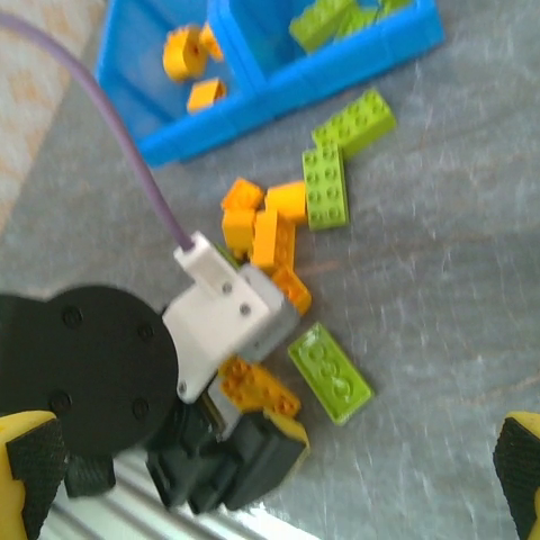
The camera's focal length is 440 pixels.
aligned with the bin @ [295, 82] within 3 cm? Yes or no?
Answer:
No.
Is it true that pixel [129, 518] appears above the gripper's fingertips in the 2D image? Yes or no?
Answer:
No.
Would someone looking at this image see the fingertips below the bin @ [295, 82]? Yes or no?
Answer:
Yes.
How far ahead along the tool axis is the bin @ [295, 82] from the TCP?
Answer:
13.1 in.
